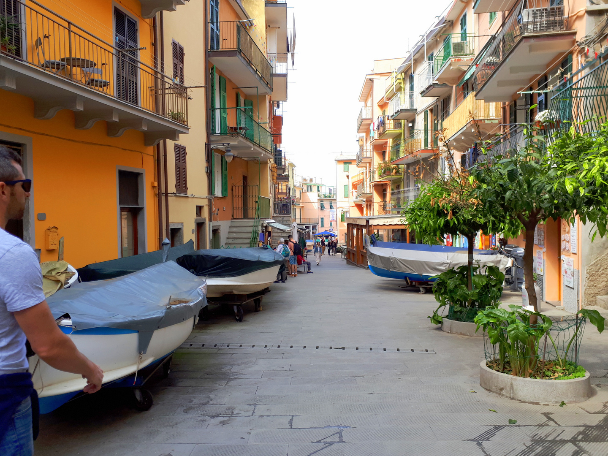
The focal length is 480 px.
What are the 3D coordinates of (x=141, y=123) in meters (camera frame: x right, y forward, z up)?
(-3.39, 9.97, 2.17)

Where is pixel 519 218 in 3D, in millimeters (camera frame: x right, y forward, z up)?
(2667, 5898, 117)

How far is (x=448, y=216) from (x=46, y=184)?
6.72m

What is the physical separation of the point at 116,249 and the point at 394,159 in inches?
1028

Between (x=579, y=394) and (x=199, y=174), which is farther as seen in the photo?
(x=199, y=174)

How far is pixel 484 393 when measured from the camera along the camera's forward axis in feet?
18.2

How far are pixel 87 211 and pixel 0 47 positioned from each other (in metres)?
3.86

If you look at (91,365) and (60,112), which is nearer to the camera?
(91,365)

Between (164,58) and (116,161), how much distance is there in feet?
12.9

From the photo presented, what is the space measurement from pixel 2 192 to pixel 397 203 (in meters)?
30.8

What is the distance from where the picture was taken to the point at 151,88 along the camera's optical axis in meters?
11.3

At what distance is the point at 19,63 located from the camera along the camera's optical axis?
6.29m

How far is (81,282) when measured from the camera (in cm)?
714

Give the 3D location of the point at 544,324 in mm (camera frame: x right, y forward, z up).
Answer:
(2706, 5375, -1091)

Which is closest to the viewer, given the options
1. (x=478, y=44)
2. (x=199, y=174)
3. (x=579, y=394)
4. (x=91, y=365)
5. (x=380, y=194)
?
(x=91, y=365)

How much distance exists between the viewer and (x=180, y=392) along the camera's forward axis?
5.82m

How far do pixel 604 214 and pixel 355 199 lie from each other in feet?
159

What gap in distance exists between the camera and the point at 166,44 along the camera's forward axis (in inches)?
512

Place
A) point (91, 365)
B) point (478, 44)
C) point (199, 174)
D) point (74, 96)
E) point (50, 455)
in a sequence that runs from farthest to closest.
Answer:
point (478, 44), point (199, 174), point (74, 96), point (50, 455), point (91, 365)

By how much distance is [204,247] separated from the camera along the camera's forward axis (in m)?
16.2

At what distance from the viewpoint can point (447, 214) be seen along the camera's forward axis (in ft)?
29.1

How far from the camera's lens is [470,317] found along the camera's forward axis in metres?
9.01

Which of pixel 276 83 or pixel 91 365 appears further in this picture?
pixel 276 83
